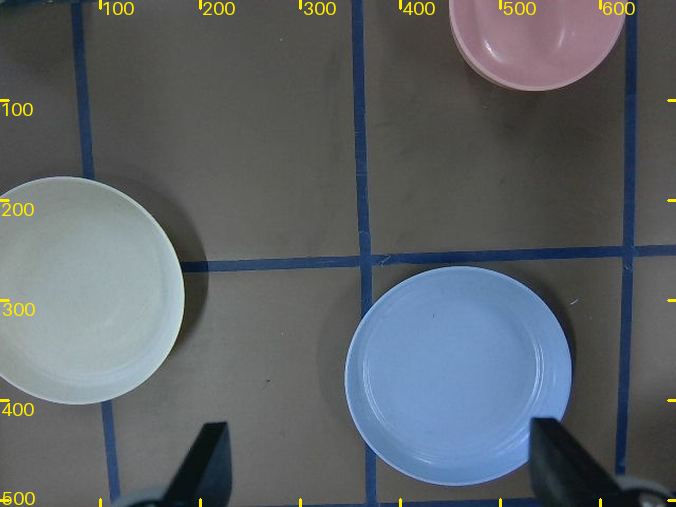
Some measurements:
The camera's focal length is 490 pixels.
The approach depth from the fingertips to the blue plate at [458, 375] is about 28.8 cm.
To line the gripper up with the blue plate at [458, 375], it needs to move 9.6 cm right.
